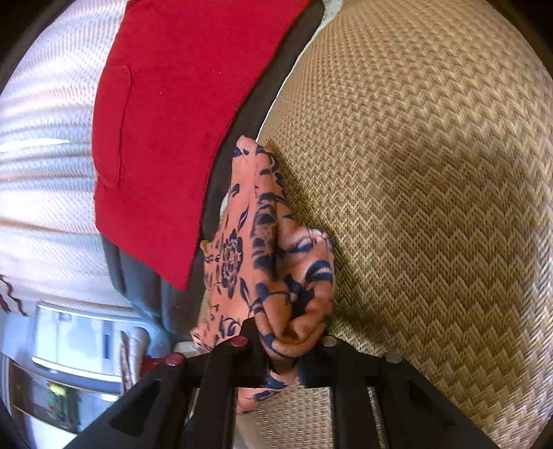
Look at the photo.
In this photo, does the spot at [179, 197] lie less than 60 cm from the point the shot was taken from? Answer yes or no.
Yes.

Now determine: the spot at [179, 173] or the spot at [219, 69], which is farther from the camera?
spot at [179, 173]

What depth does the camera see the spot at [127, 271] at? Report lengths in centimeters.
82.8

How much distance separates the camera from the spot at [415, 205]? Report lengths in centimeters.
10.4

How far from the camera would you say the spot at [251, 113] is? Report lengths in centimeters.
32.6

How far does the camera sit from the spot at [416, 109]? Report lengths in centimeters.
9.8

